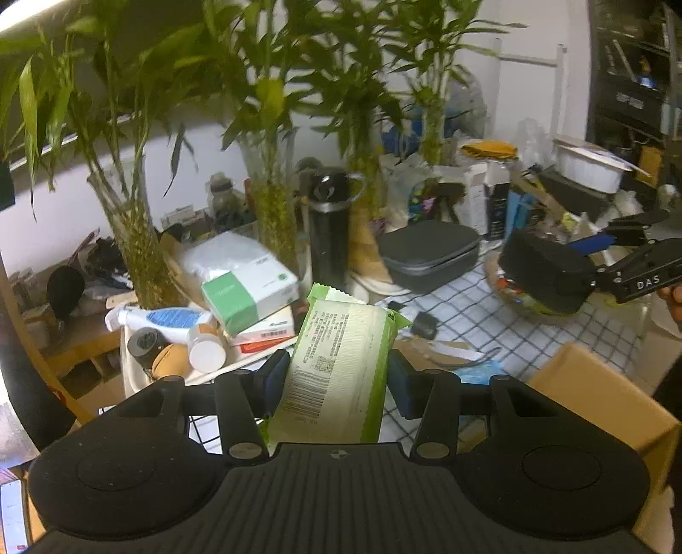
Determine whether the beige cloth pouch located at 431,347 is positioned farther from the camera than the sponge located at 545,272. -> Yes
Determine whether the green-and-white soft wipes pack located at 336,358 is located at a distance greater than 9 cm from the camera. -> Yes
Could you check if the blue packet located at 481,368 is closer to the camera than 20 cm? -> No
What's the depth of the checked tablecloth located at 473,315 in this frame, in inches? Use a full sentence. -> The checked tablecloth located at 473,315 is at a depth of 20.7 in.
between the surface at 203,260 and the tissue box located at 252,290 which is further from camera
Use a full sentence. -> Seen from the camera, of the surface at 203,260 and the tissue box located at 252,290 the further one is the surface at 203,260.
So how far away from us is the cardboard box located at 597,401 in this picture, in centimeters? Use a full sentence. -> The z-distance from the camera to the cardboard box located at 597,401 is 21.5 cm.
